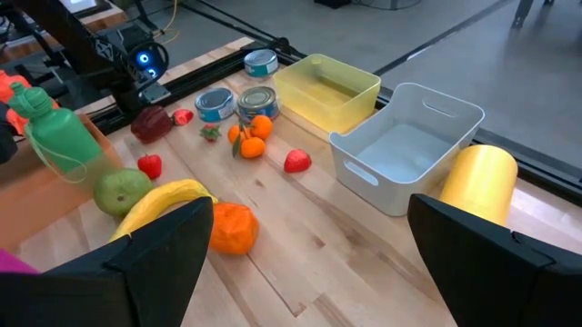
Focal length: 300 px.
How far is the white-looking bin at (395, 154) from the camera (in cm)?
46.3
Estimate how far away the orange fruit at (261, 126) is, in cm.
55.0
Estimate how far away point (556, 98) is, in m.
1.851
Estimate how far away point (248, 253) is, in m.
0.396
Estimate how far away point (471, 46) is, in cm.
245.8
